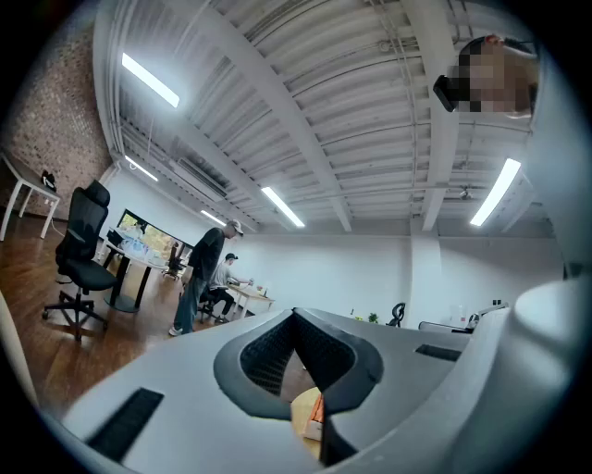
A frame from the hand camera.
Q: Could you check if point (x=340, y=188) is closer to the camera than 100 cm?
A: No.
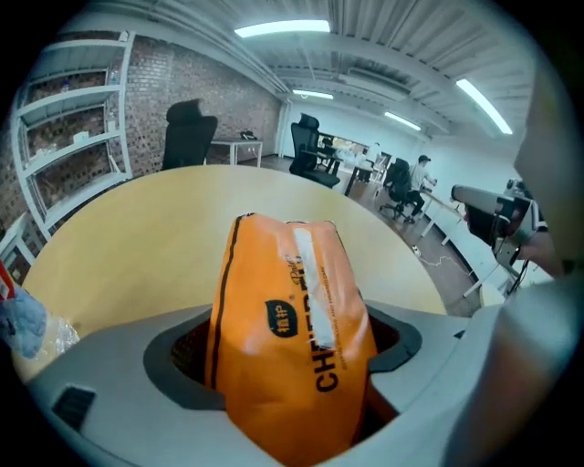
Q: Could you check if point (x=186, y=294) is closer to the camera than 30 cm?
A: Yes.
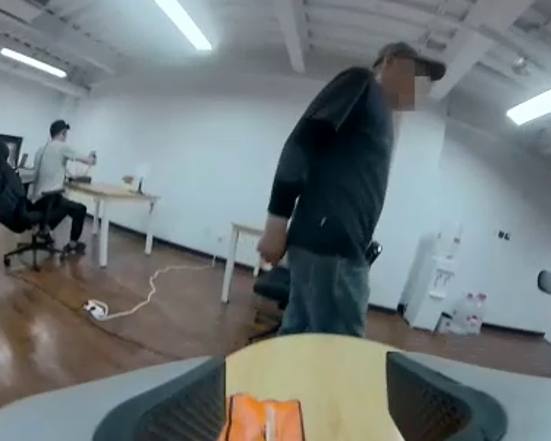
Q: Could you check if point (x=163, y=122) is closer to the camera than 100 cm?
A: No.
